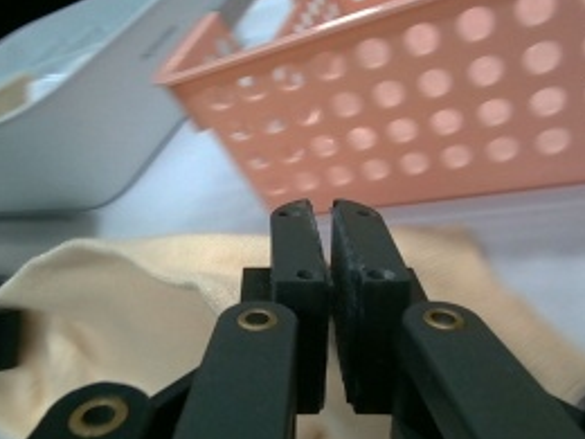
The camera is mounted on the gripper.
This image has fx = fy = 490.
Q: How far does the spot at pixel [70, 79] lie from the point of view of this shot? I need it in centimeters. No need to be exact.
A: 28 cm
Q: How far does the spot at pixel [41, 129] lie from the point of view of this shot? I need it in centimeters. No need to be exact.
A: 27 cm
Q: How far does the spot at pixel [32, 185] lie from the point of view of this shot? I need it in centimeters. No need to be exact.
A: 31 cm
